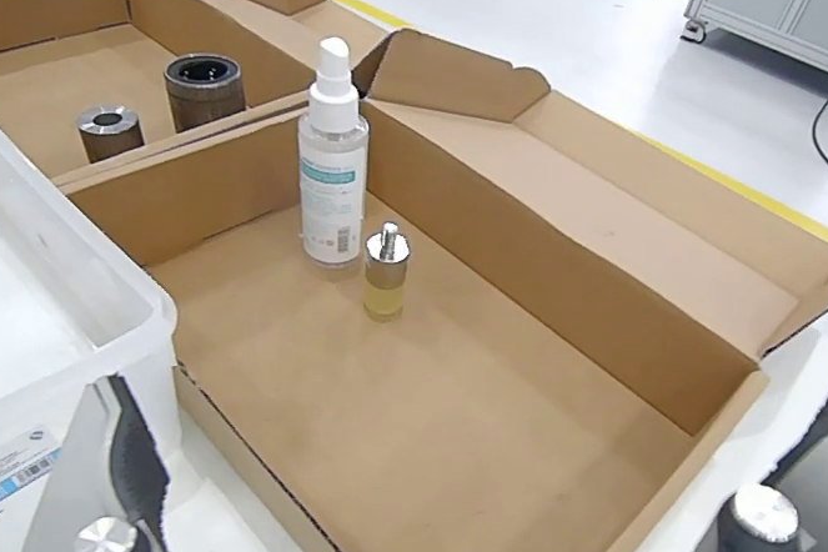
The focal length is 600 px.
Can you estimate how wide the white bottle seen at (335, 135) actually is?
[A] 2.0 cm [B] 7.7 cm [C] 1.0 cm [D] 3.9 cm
D
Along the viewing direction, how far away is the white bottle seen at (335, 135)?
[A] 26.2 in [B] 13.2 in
B
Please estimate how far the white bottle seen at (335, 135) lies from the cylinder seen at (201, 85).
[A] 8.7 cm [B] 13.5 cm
B
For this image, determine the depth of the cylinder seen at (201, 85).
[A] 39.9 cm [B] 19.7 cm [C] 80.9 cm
A
